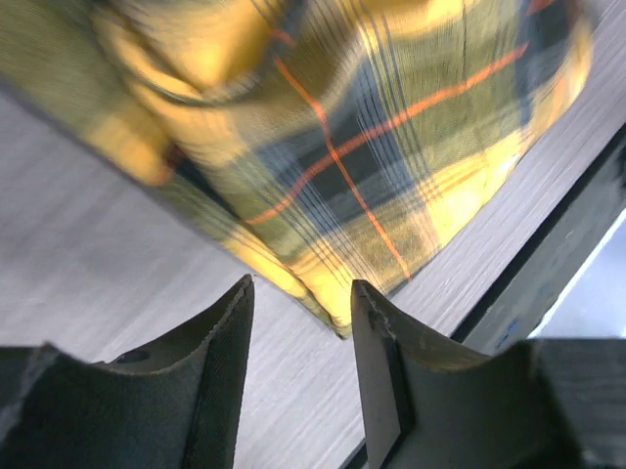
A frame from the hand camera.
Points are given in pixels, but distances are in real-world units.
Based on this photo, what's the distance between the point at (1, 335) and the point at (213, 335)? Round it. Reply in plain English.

Around 4 inches.

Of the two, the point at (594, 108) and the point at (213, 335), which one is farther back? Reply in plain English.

That would be the point at (594, 108).

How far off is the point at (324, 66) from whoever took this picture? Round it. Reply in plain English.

Close to 5 inches.

